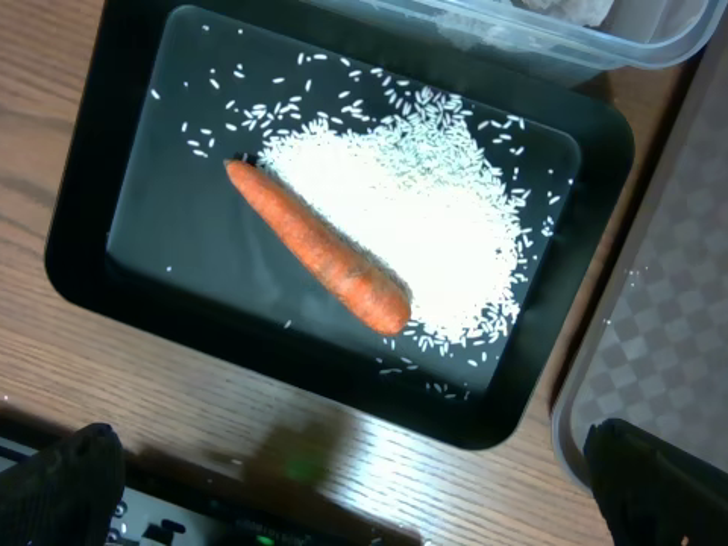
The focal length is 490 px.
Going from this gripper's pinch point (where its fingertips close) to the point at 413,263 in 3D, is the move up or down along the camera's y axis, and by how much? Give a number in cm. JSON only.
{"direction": "up", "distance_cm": 4.0}

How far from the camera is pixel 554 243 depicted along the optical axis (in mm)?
279

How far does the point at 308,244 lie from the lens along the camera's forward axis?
0.271m

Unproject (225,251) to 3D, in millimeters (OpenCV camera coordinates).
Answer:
(-84, -13, 295)

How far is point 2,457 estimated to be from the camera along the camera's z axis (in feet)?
1.009

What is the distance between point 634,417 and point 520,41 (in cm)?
21.9

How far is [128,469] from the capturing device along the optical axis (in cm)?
31.2

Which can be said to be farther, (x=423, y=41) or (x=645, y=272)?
(x=645, y=272)

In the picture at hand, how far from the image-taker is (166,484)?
1.013 ft

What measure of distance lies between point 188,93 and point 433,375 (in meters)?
0.219

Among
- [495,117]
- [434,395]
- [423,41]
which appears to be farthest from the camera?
[434,395]

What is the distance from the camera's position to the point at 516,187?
27.7 centimetres

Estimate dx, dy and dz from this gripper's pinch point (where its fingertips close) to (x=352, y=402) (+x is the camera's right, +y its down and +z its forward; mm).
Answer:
(-3, 38, 179)

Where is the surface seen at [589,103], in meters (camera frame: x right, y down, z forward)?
(0.111, -0.084, 0.245)

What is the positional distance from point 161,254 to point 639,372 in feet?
0.951

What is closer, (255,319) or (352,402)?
(352,402)

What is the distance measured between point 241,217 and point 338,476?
17.2 cm

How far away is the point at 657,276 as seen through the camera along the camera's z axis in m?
0.276

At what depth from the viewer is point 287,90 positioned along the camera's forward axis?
0.912ft

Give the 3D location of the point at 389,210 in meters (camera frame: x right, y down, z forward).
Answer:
(0.014, -0.036, 0.283)

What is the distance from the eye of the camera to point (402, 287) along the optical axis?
289 millimetres

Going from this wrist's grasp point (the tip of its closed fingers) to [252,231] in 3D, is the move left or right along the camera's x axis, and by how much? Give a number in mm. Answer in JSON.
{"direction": "left", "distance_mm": 63}

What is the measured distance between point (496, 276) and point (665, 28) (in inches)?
5.55

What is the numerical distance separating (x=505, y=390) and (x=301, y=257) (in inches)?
5.53

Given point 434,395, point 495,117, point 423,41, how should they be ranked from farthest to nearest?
point 434,395 > point 495,117 > point 423,41

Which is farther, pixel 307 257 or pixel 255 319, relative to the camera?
pixel 255 319

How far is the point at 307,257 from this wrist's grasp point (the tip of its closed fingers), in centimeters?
18.4
